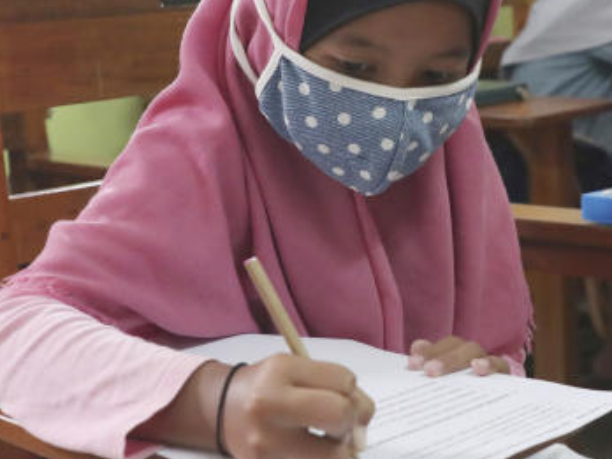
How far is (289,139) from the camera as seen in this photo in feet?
3.30

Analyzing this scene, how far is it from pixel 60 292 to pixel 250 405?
0.80ft

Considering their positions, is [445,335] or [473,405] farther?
[445,335]

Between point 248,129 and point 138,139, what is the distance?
94 millimetres

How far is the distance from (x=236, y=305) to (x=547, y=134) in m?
1.67

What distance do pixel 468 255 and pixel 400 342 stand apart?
0.11 m

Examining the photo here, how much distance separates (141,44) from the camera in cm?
138

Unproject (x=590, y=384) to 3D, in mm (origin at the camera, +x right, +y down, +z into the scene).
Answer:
(651, 352, 2907)

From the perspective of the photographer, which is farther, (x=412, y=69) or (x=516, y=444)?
(x=412, y=69)

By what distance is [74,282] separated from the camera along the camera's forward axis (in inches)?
35.6

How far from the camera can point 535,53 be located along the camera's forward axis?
2.94 metres

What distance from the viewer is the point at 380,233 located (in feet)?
3.54

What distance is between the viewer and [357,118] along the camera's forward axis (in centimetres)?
95

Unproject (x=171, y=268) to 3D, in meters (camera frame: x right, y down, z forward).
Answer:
(-0.10, 0.03, 0.93)

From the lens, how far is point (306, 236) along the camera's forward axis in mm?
1007

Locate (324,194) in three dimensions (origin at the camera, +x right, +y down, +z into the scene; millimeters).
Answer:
(15, -29, 1040)

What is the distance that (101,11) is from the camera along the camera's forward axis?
4.37ft

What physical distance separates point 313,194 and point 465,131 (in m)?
0.16

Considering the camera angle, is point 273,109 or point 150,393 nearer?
point 150,393

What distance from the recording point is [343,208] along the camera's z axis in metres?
1.04

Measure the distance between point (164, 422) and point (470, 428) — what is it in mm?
185
